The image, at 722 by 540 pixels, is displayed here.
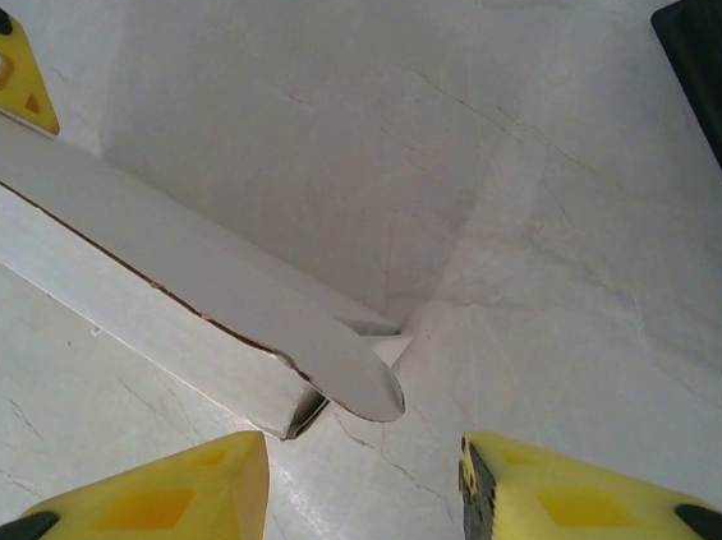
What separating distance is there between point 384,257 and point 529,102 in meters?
0.098

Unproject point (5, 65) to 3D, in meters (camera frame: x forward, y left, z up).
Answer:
(0.150, 0.108, 0.062)

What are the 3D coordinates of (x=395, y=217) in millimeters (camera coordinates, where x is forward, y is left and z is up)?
(242, -16, 25)

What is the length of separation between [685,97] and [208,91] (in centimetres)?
22.9

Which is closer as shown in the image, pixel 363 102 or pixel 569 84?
pixel 569 84

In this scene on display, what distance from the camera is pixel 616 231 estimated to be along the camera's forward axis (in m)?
0.219

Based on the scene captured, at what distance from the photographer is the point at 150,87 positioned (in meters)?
0.277

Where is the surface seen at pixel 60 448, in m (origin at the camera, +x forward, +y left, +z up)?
(0.277, 0.169, -0.101)

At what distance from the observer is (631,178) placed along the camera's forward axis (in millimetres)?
219

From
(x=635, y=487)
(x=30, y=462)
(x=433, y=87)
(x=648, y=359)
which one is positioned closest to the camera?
(x=635, y=487)

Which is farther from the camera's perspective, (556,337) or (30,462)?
(30,462)

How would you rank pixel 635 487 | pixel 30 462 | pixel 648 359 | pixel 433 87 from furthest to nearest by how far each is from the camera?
pixel 30 462 > pixel 433 87 > pixel 648 359 > pixel 635 487

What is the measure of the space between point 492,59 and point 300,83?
95mm

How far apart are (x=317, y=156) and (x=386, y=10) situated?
80 millimetres

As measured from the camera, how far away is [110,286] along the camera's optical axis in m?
0.113

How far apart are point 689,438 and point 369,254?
157mm

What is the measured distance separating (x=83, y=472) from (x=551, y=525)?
0.288 m

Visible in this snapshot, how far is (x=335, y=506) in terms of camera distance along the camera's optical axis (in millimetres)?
241

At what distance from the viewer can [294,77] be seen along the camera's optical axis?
0.845 ft

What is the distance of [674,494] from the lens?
0.067 m

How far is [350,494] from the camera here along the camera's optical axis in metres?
0.239

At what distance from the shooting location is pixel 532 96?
231 millimetres
